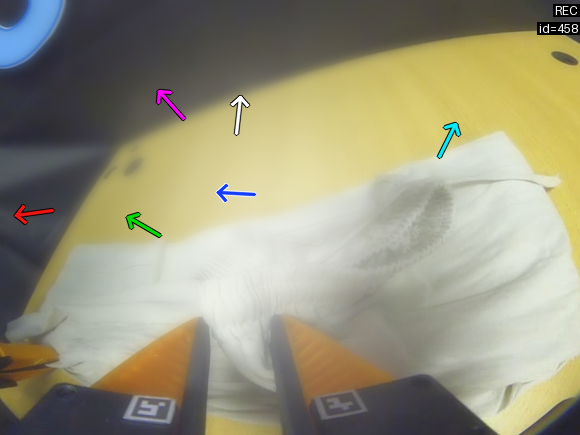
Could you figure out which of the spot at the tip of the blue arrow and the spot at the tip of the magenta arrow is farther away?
spot at the tip of the magenta arrow
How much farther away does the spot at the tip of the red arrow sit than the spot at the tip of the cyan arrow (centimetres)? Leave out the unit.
35
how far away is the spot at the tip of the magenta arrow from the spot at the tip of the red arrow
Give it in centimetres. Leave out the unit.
70
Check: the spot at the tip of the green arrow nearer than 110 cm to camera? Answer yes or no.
yes
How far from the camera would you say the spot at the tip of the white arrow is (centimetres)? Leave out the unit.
58
